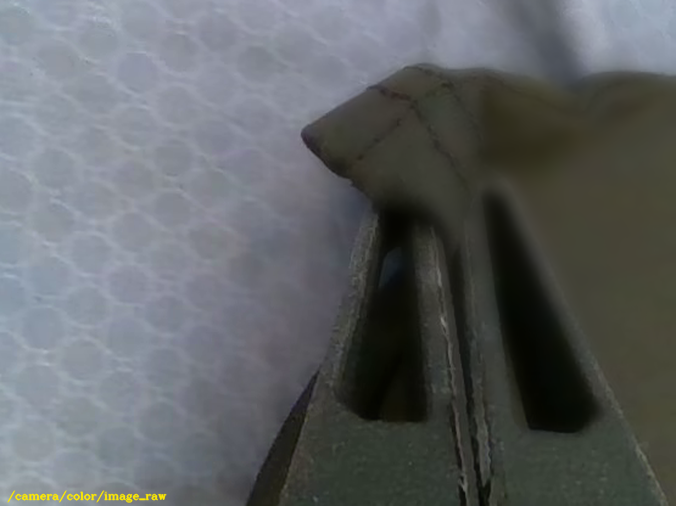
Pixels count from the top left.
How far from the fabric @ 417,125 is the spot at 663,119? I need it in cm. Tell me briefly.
Straight-line distance, the spot at 663,119 to the fabric @ 417,125: 5.7 cm.

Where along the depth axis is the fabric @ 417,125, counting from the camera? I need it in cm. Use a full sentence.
Looking through the camera, the fabric @ 417,125 is about 11.7 cm away.

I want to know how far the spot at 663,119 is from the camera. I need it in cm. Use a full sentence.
Relative to the camera, the spot at 663,119 sits at a depth of 14.5 cm.

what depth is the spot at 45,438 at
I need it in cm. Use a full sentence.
From the lens, the spot at 45,438 is about 13.4 cm away.

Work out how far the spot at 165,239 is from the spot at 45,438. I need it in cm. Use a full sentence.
The vector from the spot at 165,239 to the spot at 45,438 has a length of 3.8 cm.

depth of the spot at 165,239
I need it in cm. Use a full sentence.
From the look of it, the spot at 165,239 is 13.5 cm from the camera.

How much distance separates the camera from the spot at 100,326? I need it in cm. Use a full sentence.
The distance from the camera to the spot at 100,326 is 13.4 cm.

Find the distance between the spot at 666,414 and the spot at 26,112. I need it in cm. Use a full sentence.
The spot at 666,414 and the spot at 26,112 are 12.5 cm apart.

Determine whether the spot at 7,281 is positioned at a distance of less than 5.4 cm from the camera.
no

